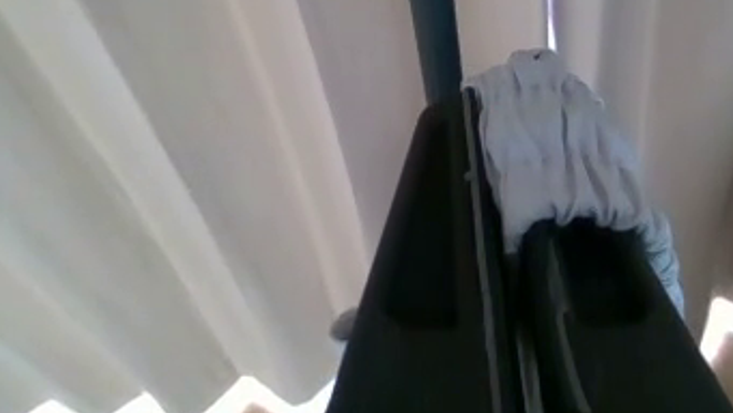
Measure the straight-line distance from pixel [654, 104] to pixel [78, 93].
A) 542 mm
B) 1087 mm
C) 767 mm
A
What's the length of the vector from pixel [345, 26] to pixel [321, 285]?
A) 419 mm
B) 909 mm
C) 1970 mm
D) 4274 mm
A
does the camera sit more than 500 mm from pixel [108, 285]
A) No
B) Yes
B
